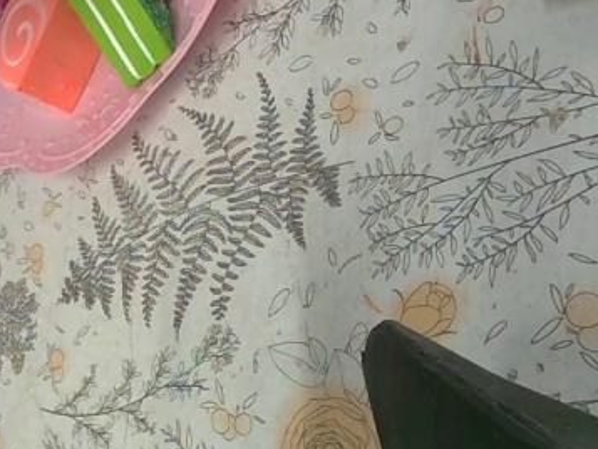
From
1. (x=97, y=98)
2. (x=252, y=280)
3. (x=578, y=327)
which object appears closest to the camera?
(x=578, y=327)

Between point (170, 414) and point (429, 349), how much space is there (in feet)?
0.59

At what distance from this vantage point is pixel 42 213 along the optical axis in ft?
1.18

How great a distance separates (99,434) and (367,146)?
0.17 m

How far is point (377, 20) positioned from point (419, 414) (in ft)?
0.59

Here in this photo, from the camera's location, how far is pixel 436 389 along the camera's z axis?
0.381 ft

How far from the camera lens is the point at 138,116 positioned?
333 mm

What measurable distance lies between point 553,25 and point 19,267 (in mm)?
268

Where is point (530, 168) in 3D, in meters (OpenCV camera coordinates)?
(0.065, -0.016, 0.227)

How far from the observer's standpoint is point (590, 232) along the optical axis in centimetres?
21.4

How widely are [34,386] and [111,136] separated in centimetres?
12.8

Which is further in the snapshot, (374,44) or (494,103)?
(374,44)

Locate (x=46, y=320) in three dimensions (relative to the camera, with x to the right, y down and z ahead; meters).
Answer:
(-0.124, 0.047, 0.339)

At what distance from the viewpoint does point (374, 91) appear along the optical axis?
0.863 ft

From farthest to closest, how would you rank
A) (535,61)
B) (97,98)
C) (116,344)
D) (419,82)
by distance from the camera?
1. (97,98)
2. (116,344)
3. (419,82)
4. (535,61)

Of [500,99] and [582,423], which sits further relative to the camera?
[500,99]

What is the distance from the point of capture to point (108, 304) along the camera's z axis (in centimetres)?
31.7

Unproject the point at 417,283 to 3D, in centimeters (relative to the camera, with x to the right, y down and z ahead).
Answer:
(3.6, 1.9, 23.8)

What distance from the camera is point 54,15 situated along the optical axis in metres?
0.33

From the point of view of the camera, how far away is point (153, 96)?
0.33 metres

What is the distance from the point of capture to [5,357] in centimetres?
35.2

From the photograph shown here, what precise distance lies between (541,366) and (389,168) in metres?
0.08

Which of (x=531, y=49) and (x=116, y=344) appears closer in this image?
(x=531, y=49)
